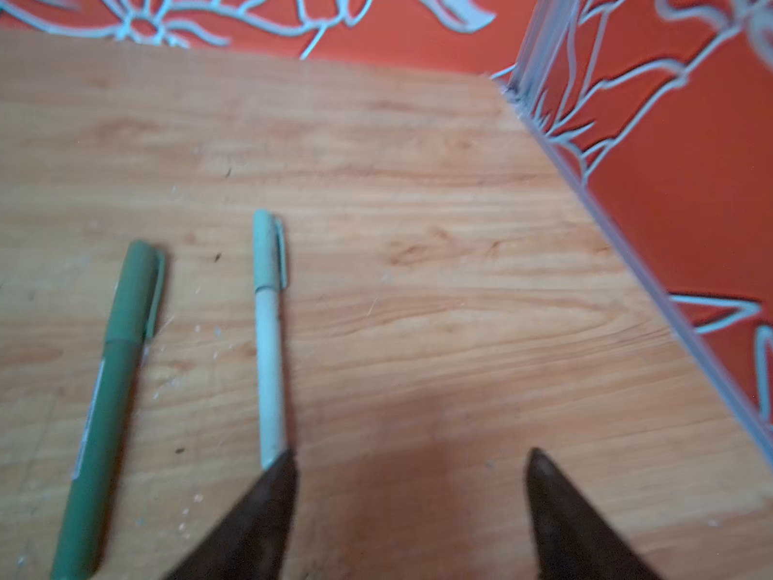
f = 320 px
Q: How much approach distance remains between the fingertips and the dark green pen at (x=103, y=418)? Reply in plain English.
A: 2.9 centimetres in the pointing direction.
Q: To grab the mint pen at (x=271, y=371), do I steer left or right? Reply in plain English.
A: I'm going with left.
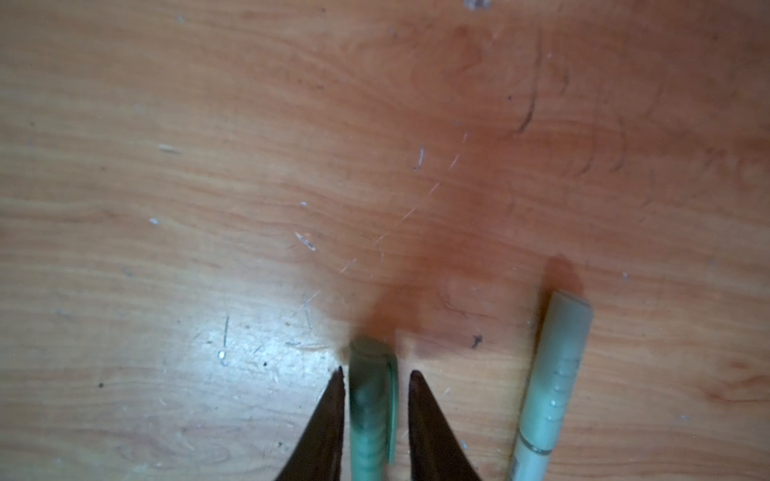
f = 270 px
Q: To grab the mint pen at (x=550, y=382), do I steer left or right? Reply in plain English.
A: I'm going with right.
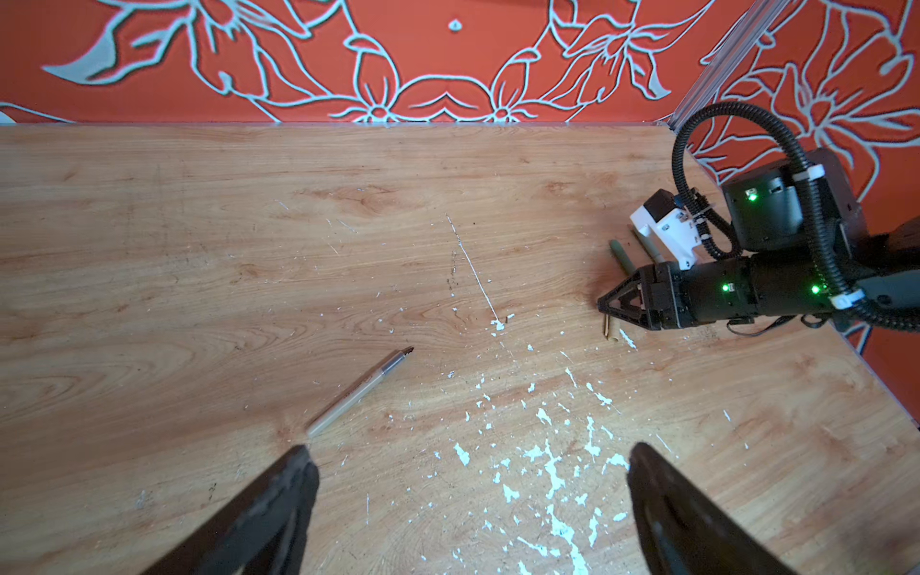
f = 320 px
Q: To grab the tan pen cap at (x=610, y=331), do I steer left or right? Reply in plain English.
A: I'm going with right.
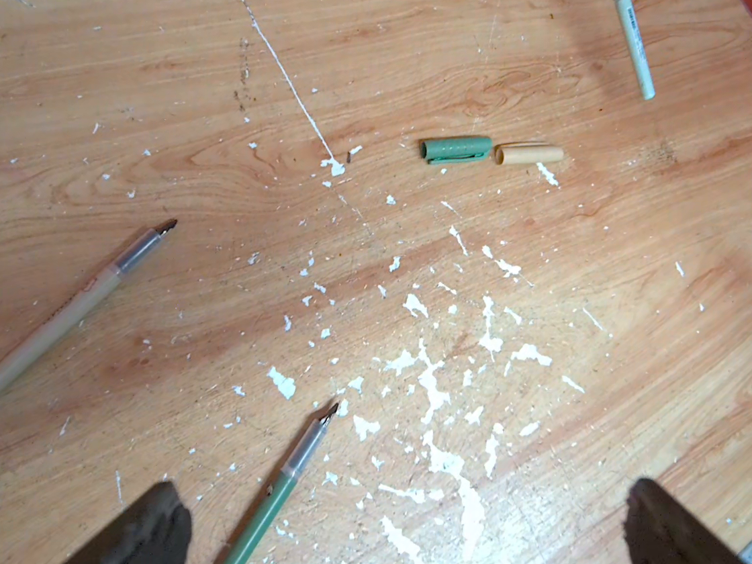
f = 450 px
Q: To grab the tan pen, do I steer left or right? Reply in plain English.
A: I'm going with left.
